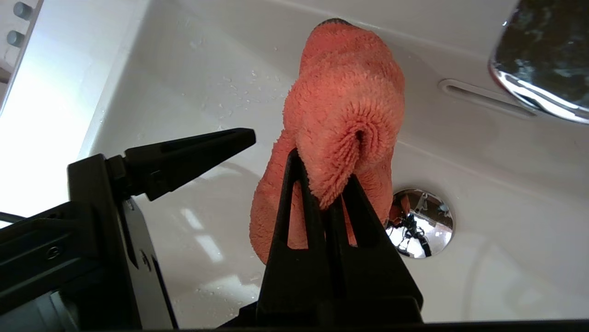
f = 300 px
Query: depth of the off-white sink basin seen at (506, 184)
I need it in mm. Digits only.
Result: 249
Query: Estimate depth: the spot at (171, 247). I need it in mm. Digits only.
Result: 332
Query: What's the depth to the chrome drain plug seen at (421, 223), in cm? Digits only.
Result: 27.2
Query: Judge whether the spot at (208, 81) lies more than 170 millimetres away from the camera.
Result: Yes
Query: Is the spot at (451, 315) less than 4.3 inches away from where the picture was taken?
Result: No
